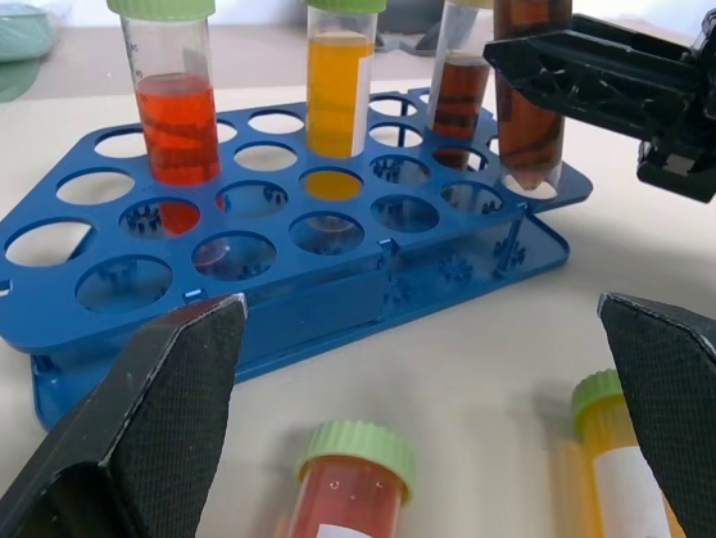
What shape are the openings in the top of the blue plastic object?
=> Round
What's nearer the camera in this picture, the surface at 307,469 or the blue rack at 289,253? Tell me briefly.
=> Pretty sure it's the surface at 307,469.
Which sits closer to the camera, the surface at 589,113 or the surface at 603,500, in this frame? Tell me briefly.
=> Closer: the surface at 603,500
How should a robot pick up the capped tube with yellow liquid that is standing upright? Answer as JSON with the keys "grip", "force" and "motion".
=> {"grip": "around the sides, just below the cap", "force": "gentle but firm", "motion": "lift straight up and keep it upright"}
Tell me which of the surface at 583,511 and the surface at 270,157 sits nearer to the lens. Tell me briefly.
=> Pretty sure it's the surface at 583,511.
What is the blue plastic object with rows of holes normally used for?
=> Holding tubes upright
